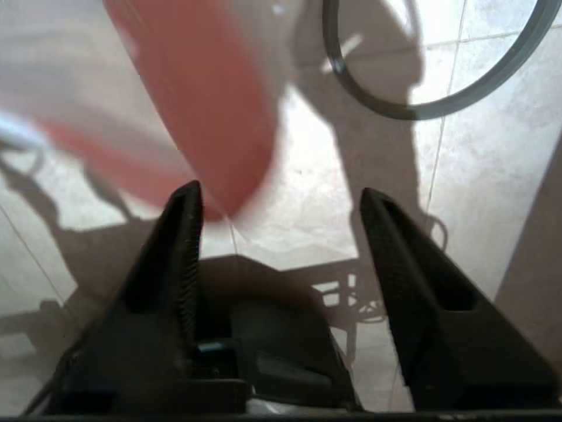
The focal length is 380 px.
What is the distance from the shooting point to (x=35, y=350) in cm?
67.4

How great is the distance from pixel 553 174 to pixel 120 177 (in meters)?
0.625

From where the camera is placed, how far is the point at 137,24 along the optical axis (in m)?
0.383

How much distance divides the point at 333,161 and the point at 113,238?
13.33 inches

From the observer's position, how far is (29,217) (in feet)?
1.654

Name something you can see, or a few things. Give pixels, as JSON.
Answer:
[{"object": "grey ring", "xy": [440, 105]}]

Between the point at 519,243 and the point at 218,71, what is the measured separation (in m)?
0.579

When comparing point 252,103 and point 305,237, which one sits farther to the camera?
point 305,237

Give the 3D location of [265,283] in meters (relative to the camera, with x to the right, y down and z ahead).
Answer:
(-0.028, 0.124, 0.646)

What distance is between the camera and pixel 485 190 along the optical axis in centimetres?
58.8

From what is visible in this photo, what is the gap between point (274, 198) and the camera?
1.783ft

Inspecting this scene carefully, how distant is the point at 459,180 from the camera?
57.0cm

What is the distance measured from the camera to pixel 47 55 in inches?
15.25

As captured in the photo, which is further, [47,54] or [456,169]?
[456,169]

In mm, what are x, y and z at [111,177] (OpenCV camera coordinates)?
(-225, -44, 486)

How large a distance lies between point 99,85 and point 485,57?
451 mm

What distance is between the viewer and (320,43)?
424 millimetres

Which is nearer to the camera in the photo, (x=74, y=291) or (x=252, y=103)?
(x=252, y=103)
